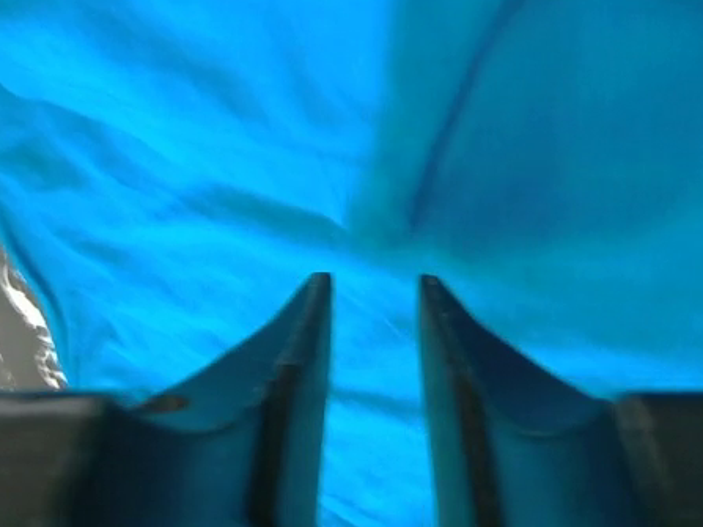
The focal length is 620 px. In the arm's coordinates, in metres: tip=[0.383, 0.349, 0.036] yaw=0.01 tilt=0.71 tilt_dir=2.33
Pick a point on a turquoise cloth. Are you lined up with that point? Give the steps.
Turquoise cloth: at (554, 68)
Going straight down, the gripper lands at: (405, 263)
Gap right in the image ≈ 0.036 m
Gap up in the image ≈ 0.054 m
Image right, in the arm's axes = (cos(yaw), sin(yaw)) = (cos(0.01), sin(0.01)) = (1.000, 0.010)
Image up, in the arm's axes = (-sin(yaw), cos(yaw)) = (-0.010, 1.000)
Move = gap right · image right + gap up · image up = 0.036 · (1.000, 0.010) + 0.054 · (-0.010, 1.000) = (0.035, 0.054) m
New position = tip + move = (0.383, 0.349) + (0.035, 0.054) = (0.418, 0.403) m
Length of the move = √(0.035² + 0.054²) = 0.064 m
Lined up (within 0.02 m)? 0.064 ≥ 0.02, so no
